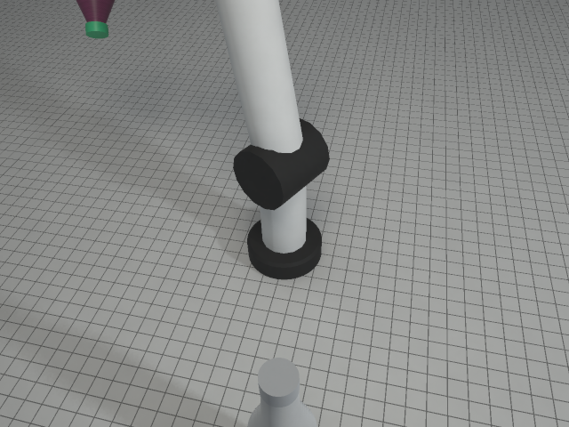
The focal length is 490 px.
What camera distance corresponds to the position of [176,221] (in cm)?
79.5

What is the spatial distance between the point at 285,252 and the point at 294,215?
0.07 meters

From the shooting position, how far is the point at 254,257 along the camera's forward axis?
0.69m

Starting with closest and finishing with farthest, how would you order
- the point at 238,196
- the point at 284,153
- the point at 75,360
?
the point at 284,153 → the point at 75,360 → the point at 238,196

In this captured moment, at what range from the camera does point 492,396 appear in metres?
0.57

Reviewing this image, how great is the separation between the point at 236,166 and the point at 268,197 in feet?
0.19

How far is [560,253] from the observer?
0.73 metres

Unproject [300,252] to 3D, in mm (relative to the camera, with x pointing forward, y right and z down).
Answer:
(693, 23, 55)

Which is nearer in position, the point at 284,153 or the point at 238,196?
the point at 284,153

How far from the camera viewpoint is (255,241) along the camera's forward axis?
0.71 m

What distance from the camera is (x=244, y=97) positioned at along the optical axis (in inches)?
21.37

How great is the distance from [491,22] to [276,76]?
101.9 cm

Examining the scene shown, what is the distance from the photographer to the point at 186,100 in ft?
3.49

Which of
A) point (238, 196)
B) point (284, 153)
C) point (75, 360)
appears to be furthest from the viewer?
point (238, 196)

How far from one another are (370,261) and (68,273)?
45.1 cm

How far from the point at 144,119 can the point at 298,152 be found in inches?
21.44

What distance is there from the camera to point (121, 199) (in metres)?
0.84

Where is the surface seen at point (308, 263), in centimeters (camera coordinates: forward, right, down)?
(69.2, 3.5, 7.1)

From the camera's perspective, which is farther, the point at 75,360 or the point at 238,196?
the point at 238,196

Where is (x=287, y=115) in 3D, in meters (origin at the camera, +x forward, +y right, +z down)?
(0.555, 0.003, -0.112)

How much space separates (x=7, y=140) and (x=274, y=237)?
65.3cm

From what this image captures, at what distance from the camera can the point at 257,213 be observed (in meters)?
0.80
